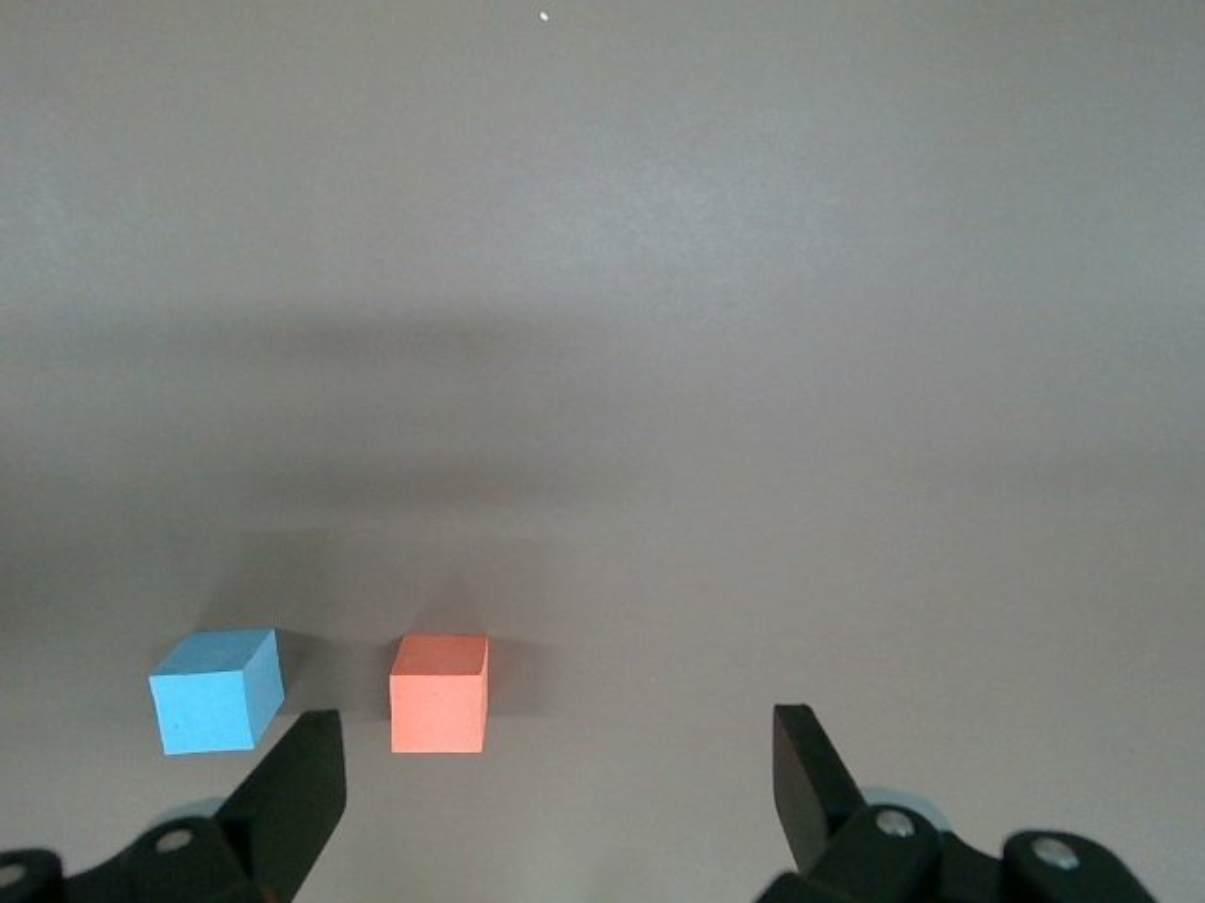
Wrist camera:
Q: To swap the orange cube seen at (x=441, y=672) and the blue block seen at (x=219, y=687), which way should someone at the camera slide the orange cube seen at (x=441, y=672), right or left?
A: left
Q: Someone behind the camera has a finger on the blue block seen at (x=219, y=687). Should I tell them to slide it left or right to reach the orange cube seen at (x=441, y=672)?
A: right
